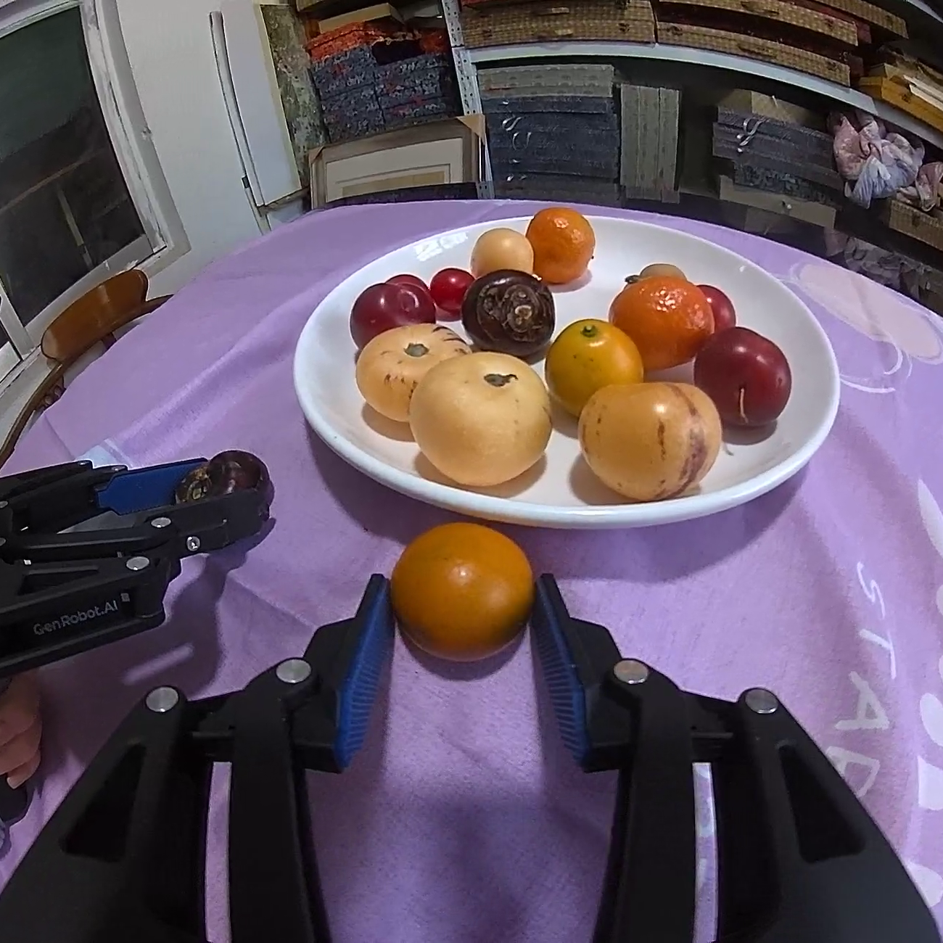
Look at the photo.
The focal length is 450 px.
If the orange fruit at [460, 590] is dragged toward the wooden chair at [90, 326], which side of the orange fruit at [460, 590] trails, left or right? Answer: Right
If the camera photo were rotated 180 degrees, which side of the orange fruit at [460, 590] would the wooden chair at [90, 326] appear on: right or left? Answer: Right
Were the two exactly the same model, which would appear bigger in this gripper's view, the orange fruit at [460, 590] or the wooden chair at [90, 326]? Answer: The orange fruit
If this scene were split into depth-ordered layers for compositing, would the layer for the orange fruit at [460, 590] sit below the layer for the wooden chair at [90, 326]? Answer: No
